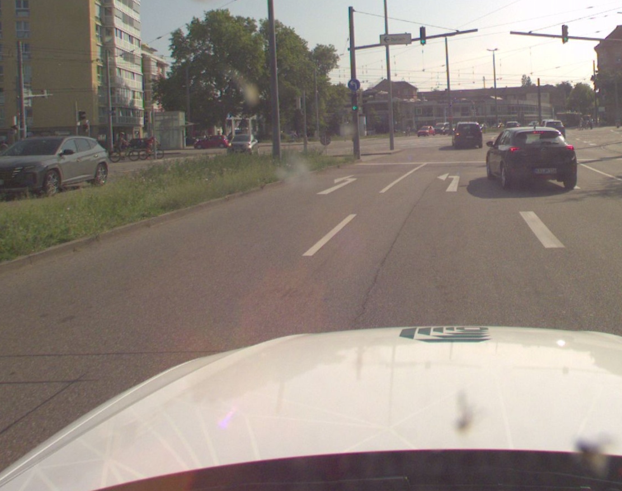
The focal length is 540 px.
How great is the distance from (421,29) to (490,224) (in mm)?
18679

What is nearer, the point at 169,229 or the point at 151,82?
the point at 169,229

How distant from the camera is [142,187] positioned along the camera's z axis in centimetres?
1284

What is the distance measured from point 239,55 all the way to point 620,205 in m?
72.1

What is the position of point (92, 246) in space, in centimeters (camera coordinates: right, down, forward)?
(-278, -8, 819)

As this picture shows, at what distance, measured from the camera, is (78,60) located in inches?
2896

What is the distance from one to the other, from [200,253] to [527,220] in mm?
4675

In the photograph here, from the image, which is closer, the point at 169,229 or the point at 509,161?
the point at 169,229

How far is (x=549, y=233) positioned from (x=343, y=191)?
654 cm

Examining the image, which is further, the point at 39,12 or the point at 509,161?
the point at 39,12

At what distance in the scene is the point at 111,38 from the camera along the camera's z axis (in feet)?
254

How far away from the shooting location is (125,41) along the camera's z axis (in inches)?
3250

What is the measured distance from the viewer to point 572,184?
11.2 m

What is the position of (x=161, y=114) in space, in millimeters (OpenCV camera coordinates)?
(-16131, -14502, 63886)

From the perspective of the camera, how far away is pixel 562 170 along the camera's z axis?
10.5 m

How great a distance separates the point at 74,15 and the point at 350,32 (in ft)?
197

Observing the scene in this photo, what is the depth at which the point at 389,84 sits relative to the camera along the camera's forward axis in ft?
105

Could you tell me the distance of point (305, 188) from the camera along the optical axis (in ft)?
45.6

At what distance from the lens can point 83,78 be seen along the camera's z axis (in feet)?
243

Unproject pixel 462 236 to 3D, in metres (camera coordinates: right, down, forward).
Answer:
(2.07, -0.09, 7.35)

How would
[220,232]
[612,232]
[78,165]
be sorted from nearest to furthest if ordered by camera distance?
[612,232]
[220,232]
[78,165]

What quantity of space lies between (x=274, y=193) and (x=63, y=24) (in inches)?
2823

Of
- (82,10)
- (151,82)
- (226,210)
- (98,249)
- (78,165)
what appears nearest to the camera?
(98,249)
